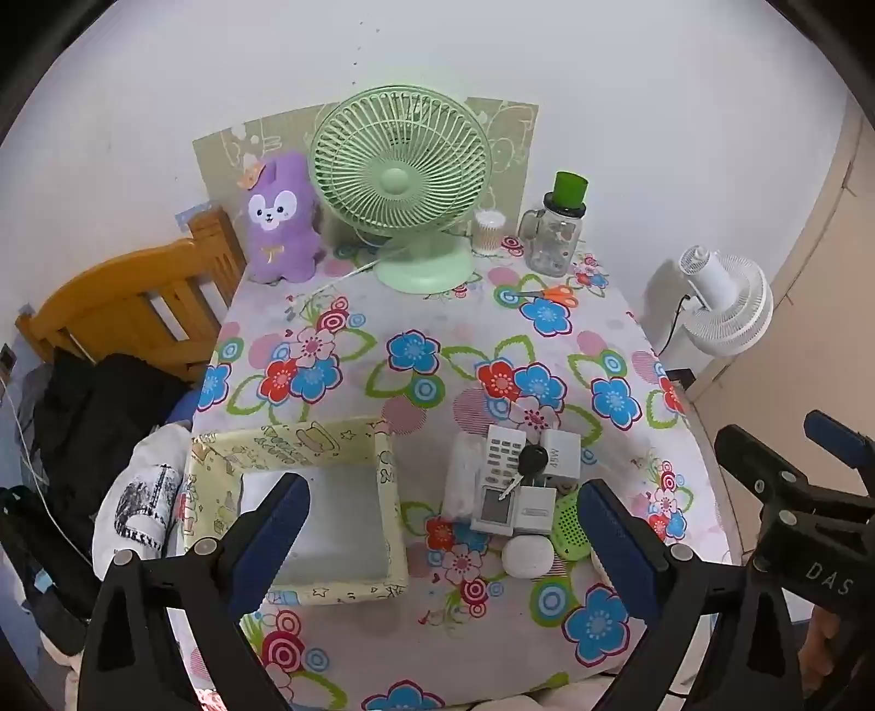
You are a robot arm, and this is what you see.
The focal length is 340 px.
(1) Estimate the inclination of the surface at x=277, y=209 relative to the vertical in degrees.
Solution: about 33 degrees
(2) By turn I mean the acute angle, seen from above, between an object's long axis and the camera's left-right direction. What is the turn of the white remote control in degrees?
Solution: about 78 degrees
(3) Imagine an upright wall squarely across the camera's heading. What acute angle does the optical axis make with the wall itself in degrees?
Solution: about 38 degrees
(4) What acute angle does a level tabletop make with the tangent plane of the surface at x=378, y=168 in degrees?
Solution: about 88 degrees
